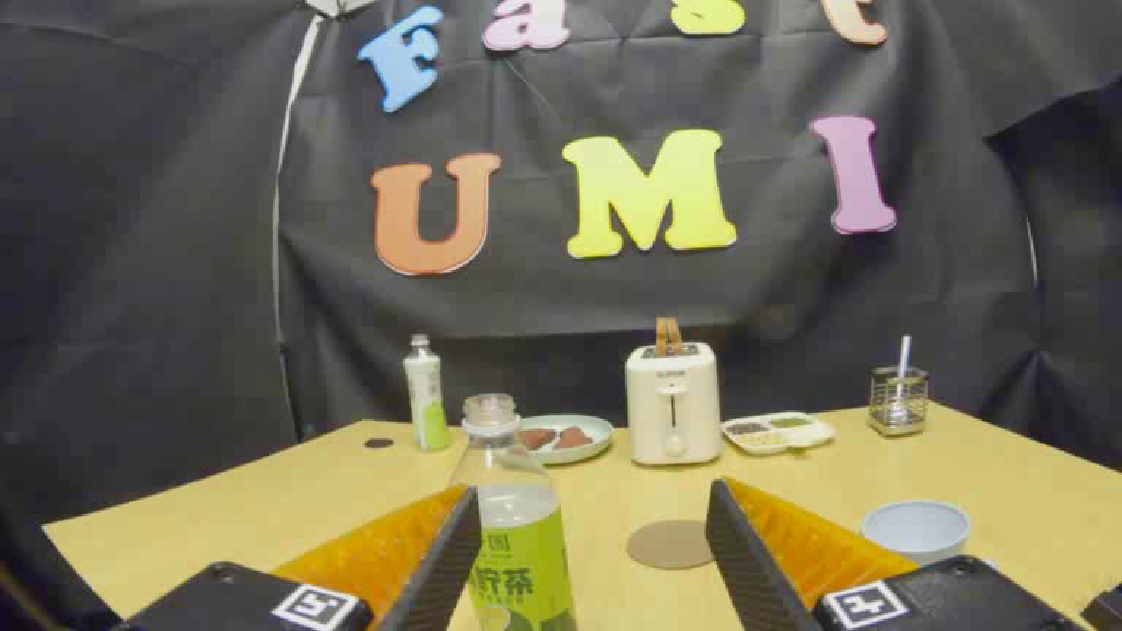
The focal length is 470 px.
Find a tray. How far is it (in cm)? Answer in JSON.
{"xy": [779, 431], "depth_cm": 62.0}
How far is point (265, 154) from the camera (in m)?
0.874
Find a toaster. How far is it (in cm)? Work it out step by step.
Position in the image: (672, 405)
Opposite edges: (627, 407), (717, 401)
Apparent size = sqrt((717 - 627)^2 + (407 - 401)^2) = 90 px
True size ≈ 11.6 cm
Distance from the camera = focal length * true size / apparent size = 470 * 11.6 / 90 = 60.6 cm
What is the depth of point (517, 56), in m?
0.977
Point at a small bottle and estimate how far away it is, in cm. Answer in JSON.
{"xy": [425, 396], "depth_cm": 68.4}
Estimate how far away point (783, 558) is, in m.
0.094
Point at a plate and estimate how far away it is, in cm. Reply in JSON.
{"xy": [601, 441], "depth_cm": 64.5}
